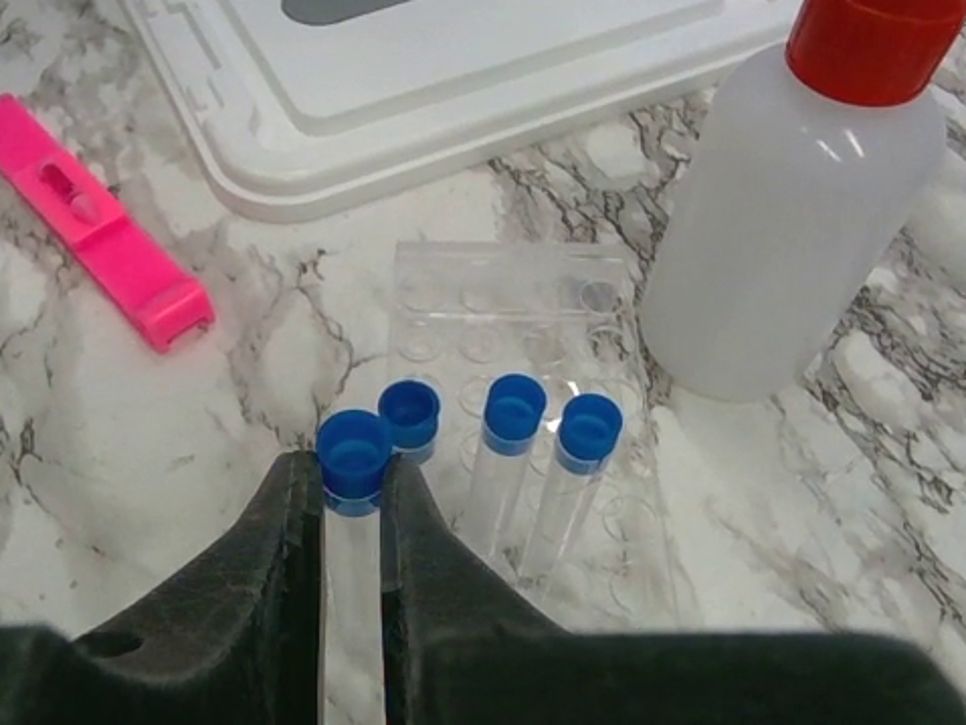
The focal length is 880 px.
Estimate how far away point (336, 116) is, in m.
0.351
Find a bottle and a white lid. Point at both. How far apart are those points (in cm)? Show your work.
Bottle: at (825, 128), depth ≈ 20.9 cm
White lid: at (336, 106), depth ≈ 35.3 cm
Offset across the image ≈ 13.4 cm
Depth offset = 35.3 − 20.9 = 14.4 cm
Straight-line distance = √(offset across the image² + depth offset²) = √(13.4² + 14.4²) = 19.7 cm
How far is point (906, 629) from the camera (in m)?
0.246
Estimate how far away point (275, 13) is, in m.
0.391
